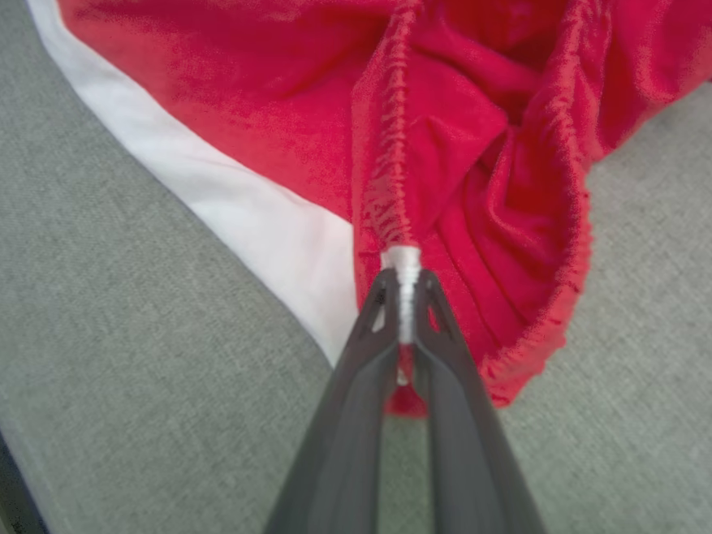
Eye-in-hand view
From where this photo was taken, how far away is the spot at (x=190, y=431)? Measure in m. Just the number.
0.104

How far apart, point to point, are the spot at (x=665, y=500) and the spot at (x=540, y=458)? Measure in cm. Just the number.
3.7

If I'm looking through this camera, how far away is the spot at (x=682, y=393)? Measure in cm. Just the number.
10.1

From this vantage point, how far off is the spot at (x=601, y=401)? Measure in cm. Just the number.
10.1

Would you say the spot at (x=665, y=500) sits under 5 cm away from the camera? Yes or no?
no

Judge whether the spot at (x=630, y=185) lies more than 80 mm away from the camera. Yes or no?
yes

